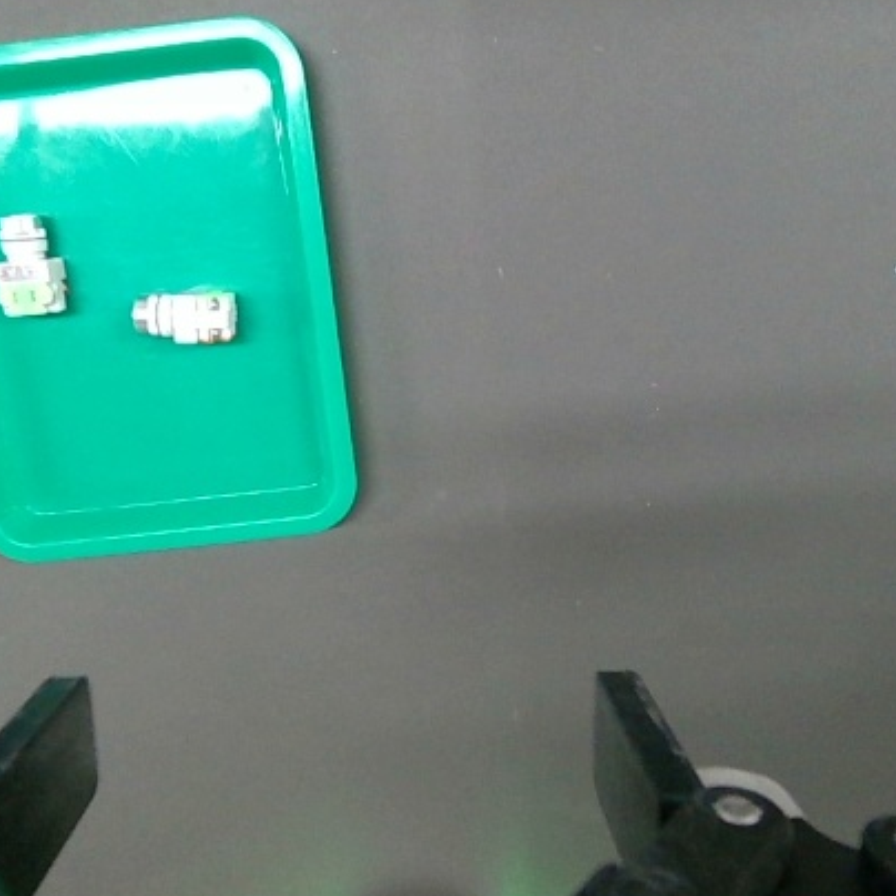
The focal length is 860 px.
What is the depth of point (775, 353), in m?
0.588
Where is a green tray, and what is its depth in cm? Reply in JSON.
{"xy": [160, 147], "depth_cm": 55.8}
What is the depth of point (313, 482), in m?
0.608
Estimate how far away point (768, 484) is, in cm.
61.1
